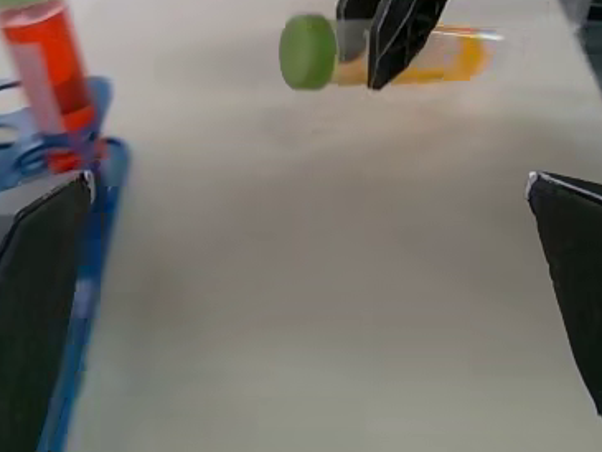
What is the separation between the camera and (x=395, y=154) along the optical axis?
34.2 centimetres

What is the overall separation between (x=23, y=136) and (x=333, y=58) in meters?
0.14

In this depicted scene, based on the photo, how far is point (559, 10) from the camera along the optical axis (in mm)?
447

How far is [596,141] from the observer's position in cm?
34.4

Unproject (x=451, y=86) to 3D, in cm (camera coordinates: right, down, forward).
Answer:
(8.8, -8.2, 38.3)

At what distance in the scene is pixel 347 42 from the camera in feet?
0.97

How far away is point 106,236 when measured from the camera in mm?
286

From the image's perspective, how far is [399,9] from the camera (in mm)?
283

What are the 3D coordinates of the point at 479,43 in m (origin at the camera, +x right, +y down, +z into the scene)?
(0.097, -0.100, 0.354)

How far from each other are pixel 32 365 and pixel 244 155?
27.7 cm

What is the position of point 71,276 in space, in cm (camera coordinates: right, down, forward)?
(-3.2, 0.7, 9.2)

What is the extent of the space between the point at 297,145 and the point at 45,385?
28.0 centimetres

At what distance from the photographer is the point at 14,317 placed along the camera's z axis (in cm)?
7.0

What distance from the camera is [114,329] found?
270 mm

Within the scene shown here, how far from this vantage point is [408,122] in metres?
0.36

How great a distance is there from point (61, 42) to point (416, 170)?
179mm
